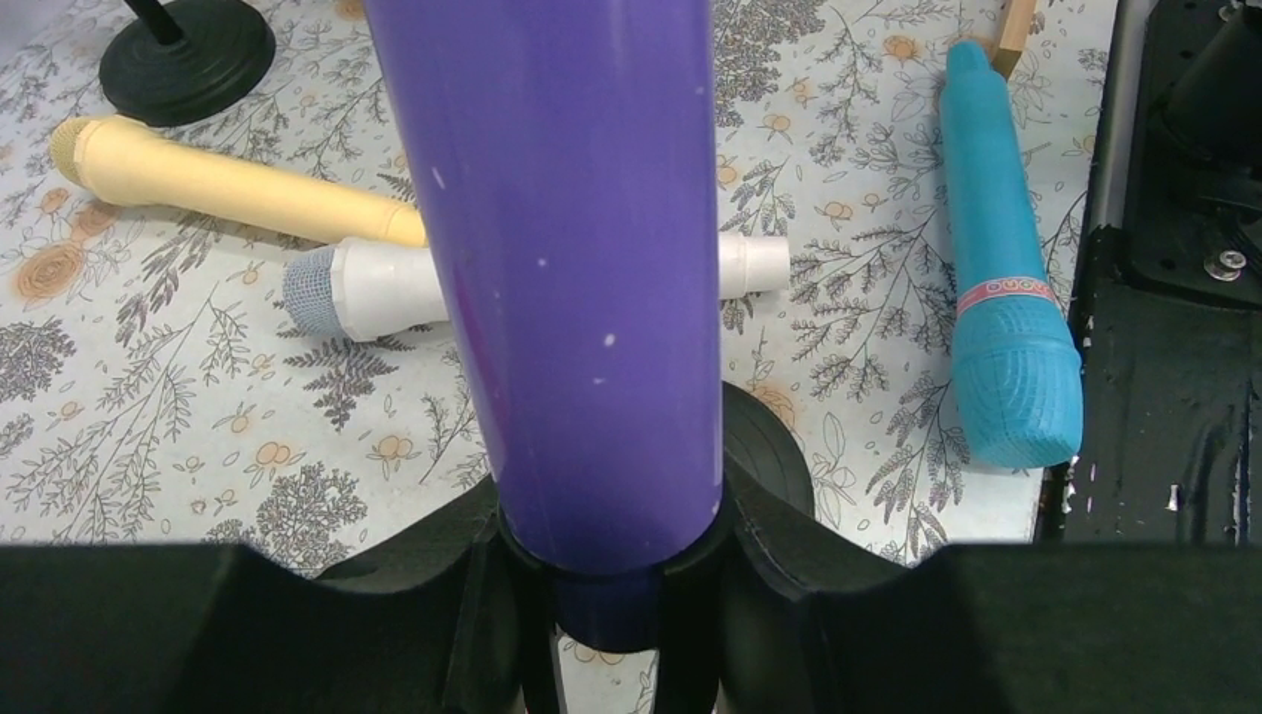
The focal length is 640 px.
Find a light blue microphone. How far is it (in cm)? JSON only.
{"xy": [1014, 356], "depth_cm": 23.9}
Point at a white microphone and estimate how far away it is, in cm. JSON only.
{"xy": [360, 290], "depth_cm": 28.5}
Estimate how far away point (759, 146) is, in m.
0.351
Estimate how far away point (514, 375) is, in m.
0.076
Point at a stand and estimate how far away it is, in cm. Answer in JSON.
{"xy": [186, 60], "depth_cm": 40.5}
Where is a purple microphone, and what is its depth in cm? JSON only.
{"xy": [554, 89], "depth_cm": 5.8}
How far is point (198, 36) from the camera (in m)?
0.416
